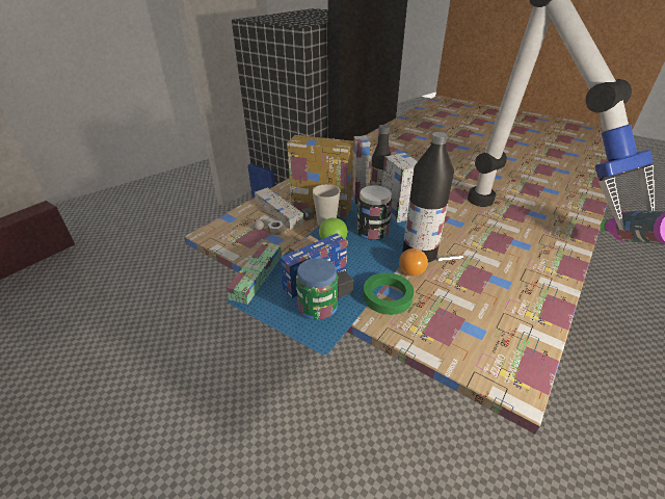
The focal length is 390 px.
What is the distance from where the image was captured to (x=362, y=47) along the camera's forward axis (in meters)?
1.825

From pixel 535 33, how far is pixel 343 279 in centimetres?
71.9

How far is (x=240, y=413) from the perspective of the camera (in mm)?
1623

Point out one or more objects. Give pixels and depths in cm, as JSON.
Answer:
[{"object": "jar", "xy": [374, 212], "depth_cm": 98.6}, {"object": "box", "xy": [398, 183], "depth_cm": 105.1}, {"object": "bottle", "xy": [429, 199], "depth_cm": 85.8}]

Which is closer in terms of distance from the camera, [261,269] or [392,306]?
[392,306]

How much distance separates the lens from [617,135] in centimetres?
82.0

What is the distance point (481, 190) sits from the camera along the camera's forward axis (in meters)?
1.171

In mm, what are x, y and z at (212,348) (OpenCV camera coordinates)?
(-585, 484, 1890)

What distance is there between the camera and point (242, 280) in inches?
33.81

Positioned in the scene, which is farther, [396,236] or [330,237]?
[396,236]

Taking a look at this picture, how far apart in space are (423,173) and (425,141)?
0.840 m

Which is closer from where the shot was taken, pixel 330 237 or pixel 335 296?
pixel 335 296

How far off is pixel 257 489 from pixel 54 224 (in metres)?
2.061

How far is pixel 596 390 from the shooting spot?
1.710 m

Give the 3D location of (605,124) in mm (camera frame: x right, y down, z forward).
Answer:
(587, -270, 835)

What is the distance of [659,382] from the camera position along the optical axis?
174.4 centimetres

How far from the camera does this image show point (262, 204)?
117.1cm

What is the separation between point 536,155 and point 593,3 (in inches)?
28.32
